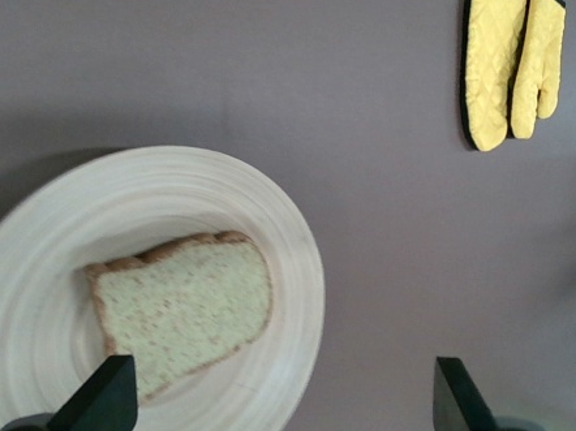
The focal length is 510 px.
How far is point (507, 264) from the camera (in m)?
0.787
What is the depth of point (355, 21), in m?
0.527
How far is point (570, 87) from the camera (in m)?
0.861
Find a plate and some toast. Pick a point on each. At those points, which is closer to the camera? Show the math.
Plate: at (14, 322), depth ≈ 33.2 cm
Toast: at (184, 300), depth ≈ 40.1 cm
Depths: 33.2 < 40.1
Closer: plate
